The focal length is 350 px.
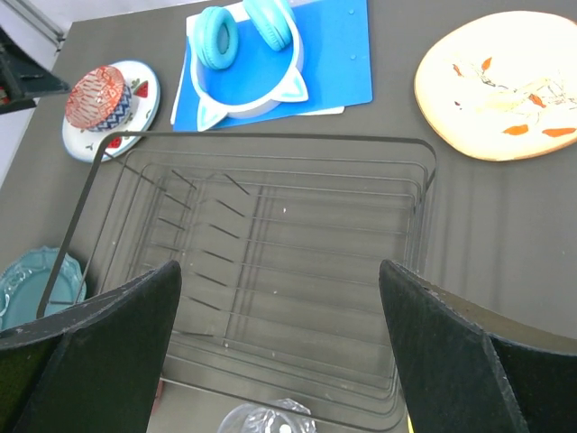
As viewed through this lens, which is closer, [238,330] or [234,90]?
[238,330]

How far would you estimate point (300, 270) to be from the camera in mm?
434

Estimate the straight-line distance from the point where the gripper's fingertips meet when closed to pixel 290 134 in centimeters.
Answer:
24.0

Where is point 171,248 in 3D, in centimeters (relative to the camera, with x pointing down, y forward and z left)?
(4.1, 50.0, 16.5)

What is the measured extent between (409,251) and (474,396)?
34.0cm

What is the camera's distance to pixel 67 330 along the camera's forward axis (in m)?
0.08

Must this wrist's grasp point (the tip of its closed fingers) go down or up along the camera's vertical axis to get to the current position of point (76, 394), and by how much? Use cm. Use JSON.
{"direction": "down", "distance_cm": 1.7}

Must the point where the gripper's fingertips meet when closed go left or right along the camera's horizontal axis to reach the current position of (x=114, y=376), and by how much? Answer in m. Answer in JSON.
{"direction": "left", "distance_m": 0.041}

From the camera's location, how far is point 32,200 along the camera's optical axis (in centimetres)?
62.8

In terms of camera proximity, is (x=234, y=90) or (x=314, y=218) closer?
(x=314, y=218)

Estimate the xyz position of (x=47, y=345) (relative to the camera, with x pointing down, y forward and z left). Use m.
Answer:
(0.024, 0.066, 0.046)

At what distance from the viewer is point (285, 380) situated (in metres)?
0.40

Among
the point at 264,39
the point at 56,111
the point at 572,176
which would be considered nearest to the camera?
the point at 572,176

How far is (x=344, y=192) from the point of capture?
44.8 centimetres

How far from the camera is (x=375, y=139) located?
0.34 metres

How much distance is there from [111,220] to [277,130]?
29.7cm

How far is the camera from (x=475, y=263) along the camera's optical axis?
1.233 ft

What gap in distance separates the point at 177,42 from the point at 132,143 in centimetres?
21.6

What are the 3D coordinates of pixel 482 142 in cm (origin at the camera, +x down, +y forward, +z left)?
(-8.8, 40.0, -22.2)

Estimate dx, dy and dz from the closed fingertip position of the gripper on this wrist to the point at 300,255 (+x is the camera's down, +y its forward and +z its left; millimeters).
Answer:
(25, 291, -19)

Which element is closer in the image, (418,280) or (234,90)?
(418,280)

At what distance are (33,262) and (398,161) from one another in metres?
0.57

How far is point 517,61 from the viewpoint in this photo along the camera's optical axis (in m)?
0.42

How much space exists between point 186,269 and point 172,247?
4.0 cm

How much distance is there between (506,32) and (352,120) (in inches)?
8.35

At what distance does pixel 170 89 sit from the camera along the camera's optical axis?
23.88 inches

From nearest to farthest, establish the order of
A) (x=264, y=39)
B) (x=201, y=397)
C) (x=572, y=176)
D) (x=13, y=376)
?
(x=13, y=376)
(x=572, y=176)
(x=201, y=397)
(x=264, y=39)
